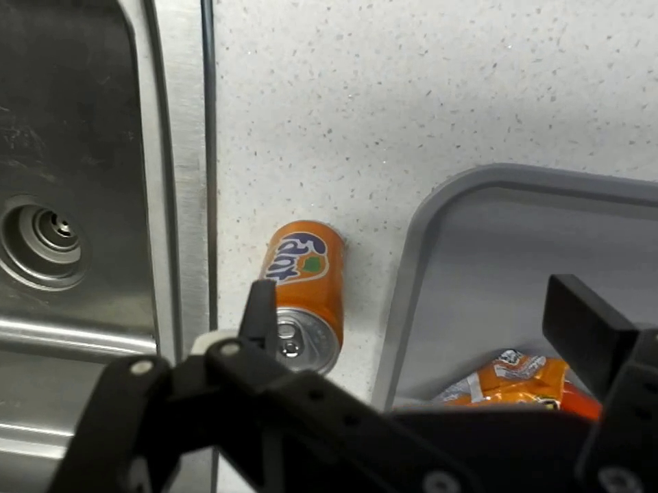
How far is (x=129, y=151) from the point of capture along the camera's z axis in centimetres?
47.2

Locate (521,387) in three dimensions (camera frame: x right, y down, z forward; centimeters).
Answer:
(13.1, 9.7, 34.6)

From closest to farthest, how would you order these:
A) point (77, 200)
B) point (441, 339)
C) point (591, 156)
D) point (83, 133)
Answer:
point (591, 156), point (441, 339), point (83, 133), point (77, 200)

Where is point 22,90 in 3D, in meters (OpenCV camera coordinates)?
(-0.280, -0.142, 0.448)

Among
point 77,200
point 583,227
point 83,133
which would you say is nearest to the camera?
point 583,227

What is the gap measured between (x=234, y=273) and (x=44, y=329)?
0.320 meters

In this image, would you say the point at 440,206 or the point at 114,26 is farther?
the point at 114,26

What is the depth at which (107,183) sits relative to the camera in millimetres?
492

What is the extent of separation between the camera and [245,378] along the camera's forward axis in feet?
0.336

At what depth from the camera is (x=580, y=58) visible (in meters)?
0.291

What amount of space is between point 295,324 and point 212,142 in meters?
0.138

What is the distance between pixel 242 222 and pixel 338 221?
0.069 m

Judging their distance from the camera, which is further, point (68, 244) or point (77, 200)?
point (68, 244)

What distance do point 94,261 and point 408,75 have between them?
40.9cm

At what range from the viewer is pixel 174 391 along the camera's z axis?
10.7 centimetres

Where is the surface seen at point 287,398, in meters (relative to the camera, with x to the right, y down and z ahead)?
(-0.007, 0.027, 0.090)

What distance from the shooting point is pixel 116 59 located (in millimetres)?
430

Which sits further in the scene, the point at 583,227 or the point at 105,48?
the point at 105,48

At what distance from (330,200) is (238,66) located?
0.343 ft

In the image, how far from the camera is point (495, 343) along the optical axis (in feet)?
1.273

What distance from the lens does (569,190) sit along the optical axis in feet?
1.041

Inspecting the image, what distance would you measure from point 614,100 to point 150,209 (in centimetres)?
30.8

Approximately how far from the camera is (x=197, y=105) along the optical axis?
311 millimetres
